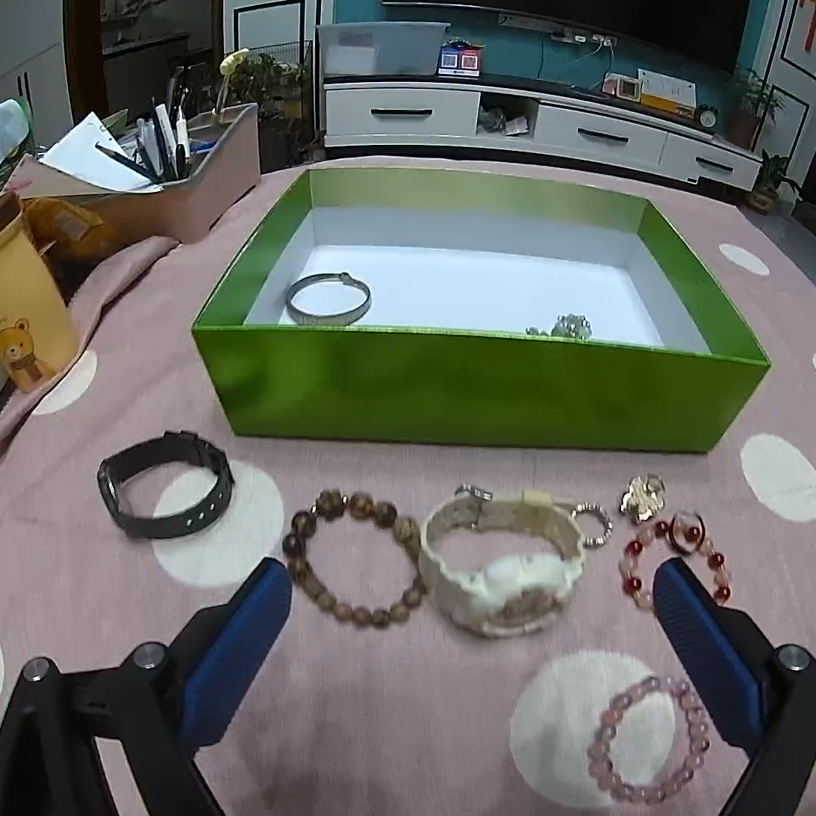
The glossy green box has a depth from the camera of 19.4 centimetres.
From where the picture was taken, the chunky cream watch is about 15.4 centimetres away.
In reality, the chunky cream watch is 6.2 centimetres wide.
